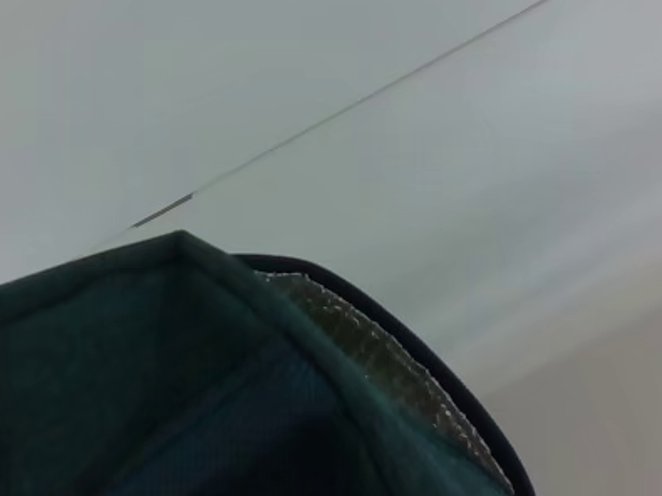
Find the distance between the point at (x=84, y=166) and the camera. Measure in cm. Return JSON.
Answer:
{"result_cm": 56.0}
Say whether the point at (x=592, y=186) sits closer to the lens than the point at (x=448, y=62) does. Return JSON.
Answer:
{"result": false}
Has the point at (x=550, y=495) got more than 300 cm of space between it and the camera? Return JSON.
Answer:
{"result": false}
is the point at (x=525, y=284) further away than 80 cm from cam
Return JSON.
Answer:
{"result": true}
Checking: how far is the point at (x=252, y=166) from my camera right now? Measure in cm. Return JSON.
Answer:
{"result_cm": 63.9}
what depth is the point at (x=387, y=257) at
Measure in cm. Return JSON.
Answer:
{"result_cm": 86.4}
